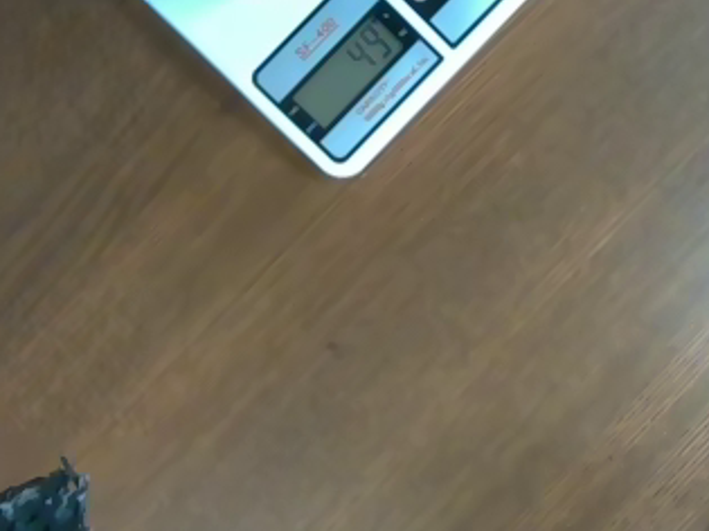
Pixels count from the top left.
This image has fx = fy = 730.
In this picture, how far from the camera is point (x=687, y=199)? [centimeters] Tell me briefly.
Answer:
It's roughly 33.2 cm from the lens.
How far does the scale at (x=395, y=50) lie from the point of view of this shot? [centimeters] Tell me briefly.
Answer:
I'd say 32.8 cm.
Depth estimate for point (x=246, y=385), please. [centimeters] Tell me briefly.
Answer:
Depth: 34.9 cm.
I want to know how far point (x=590, y=118) is from the camera. [centimeters] Tell me briefly.
Answer:
Roughly 33.7 cm.
Point (x=176, y=437) is how far from the camera? [centimeters] Tell me briefly.
Answer:
Approximately 35.1 cm.
How far does point (x=205, y=363) lie from the point of view of this shot? [centimeters] Tell me briefly.
Answer:
Looks like 35.1 cm.
How far back from the lens is point (x=615, y=300)? [centimeters] Tell me briefly.
Answer:
I'd say 33.4 cm.
